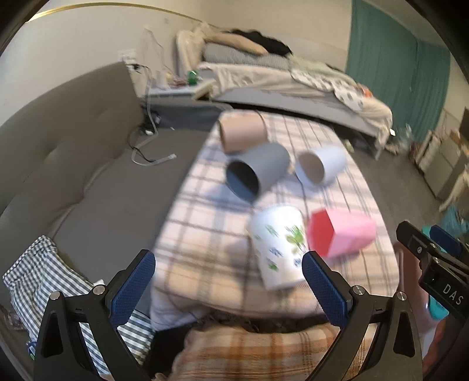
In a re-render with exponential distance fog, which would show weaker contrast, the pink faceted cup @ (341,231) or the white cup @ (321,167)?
the white cup
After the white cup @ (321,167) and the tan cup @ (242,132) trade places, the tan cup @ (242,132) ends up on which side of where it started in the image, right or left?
right
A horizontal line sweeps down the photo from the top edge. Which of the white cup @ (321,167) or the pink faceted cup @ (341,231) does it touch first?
the white cup
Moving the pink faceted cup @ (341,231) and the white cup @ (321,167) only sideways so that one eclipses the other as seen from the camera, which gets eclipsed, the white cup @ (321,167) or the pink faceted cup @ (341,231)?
the white cup
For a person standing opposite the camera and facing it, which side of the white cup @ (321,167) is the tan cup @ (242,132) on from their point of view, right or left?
right
